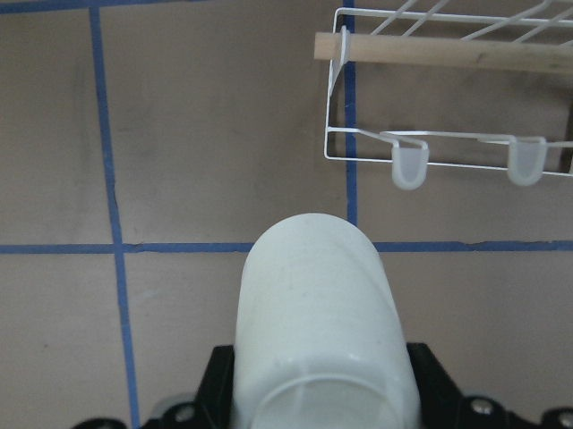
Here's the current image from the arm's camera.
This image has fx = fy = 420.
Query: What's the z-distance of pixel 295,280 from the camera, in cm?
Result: Roughly 14.9 centimeters from the viewpoint.
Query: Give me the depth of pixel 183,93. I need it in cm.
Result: 39.6 centimeters.
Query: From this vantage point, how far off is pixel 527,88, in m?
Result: Approximately 0.371 meters.
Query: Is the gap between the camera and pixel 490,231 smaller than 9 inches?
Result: no
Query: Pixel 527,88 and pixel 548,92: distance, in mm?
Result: I get 19 millimeters.
